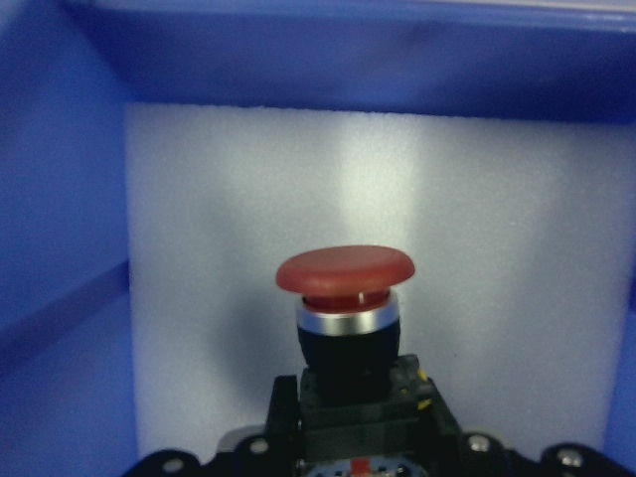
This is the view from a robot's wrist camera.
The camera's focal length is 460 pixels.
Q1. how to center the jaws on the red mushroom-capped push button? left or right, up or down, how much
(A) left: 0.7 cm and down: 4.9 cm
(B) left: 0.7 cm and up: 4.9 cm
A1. (B) left: 0.7 cm and up: 4.9 cm

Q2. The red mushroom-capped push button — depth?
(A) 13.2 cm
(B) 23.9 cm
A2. (A) 13.2 cm

